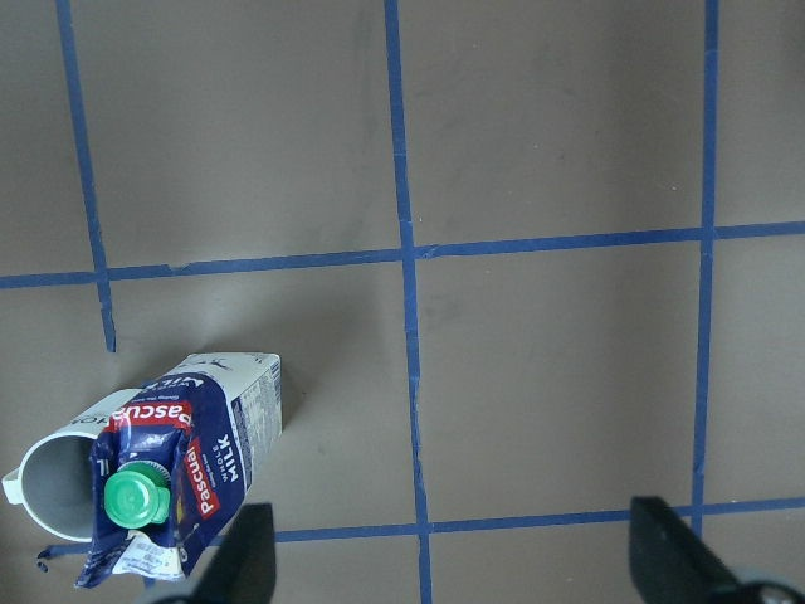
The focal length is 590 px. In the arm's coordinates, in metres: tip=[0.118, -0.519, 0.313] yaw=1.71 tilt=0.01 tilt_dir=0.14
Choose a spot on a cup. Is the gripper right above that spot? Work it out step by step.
Cup: pixel (52, 483)
Spot straight below the gripper: (421, 328)
Error right in the image ≈ -0.269 m
Error up in the image ≈ -0.098 m
Image right, in the arm's axes = (cos(yaw), sin(yaw)) = (cos(1.71), sin(1.71)) = (-0.139, 0.990)
Image up, in the arm's axes = (-sin(yaw), cos(yaw)) = (-0.990, -0.139)
Move = error right · image right + error up · image up = -0.269 · (-0.139, 0.990) + (-0.098) · (-0.990, -0.139) = (0.134, -0.253) m
Goal = tip + move = (0.118, -0.519) + (0.134, -0.253) = (0.252, -0.772) m
Length of the move = √(0.134² + (-0.253)²) = 0.286 m
Lined up (within 0.02 m)? 0.286 ≥ 0.02, so no
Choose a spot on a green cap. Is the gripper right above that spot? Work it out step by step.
Green cap: pixel (135, 491)
Spot straight below the gripper: (421, 328)
Error right in the image ≈ -0.148 m
Error up in the image ≈ -0.049 m
Image right, in the arm's axes = (cos(yaw), sin(yaw)) = (cos(1.71), sin(1.71)) = (-0.139, 0.990)
Image up, in the arm's axes = (-sin(yaw), cos(yaw)) = (-0.990, -0.139)
Move = error right · image right + error up · image up = -0.148 · (-0.139, 0.990) + (-0.049) · (-0.990, -0.139) = (0.069, -0.140) m
Goal = tip + move = (0.118, -0.519) + (0.069, -0.140) = (0.187, -0.659) m
Length of the move = √(0.069² + (-0.140)²) = 0.156 m
Lined up (within 0.02 m)? 0.156 ≥ 0.02, so no
